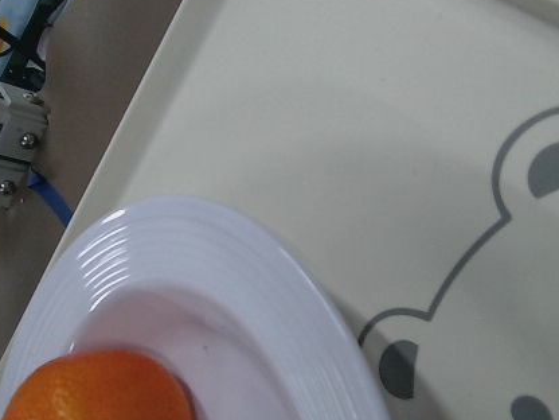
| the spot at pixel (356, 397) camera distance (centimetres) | 14.4 |
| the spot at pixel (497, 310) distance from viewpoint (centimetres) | 16.7 |
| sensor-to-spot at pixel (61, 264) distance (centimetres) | 23.9 |
